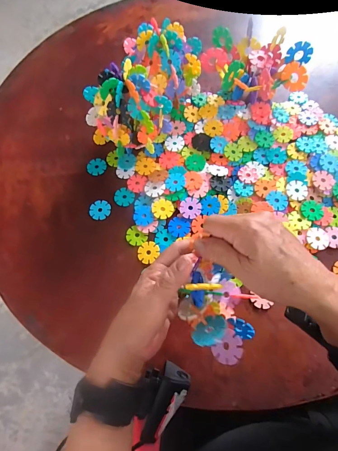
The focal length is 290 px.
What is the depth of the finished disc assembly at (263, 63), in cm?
49.1
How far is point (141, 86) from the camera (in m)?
0.390
